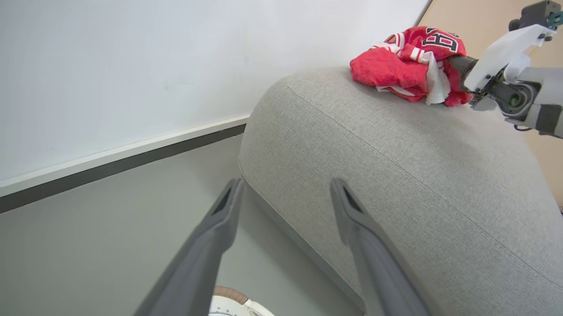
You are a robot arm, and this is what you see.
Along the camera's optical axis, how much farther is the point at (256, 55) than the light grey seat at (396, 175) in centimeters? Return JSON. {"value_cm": 30.9}
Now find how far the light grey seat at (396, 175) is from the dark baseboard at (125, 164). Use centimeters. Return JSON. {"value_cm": 58.2}
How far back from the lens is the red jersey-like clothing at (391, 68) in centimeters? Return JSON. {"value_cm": 34.9}
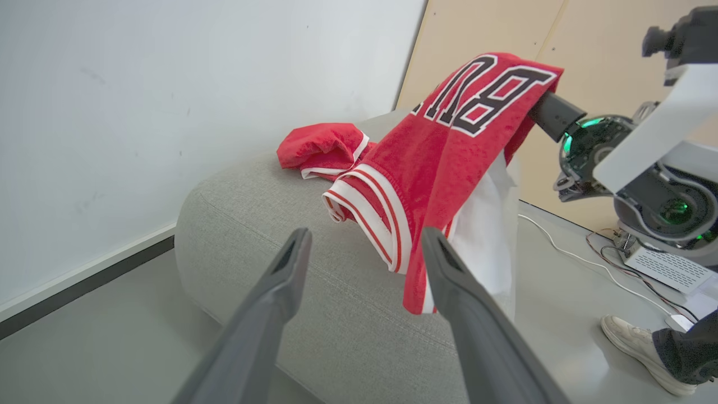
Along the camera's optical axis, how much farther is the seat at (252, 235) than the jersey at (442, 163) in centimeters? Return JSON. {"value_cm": 19.2}
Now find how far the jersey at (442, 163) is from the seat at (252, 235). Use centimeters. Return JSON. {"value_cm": 29.7}
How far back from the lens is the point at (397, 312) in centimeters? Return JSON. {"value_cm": 34.1}
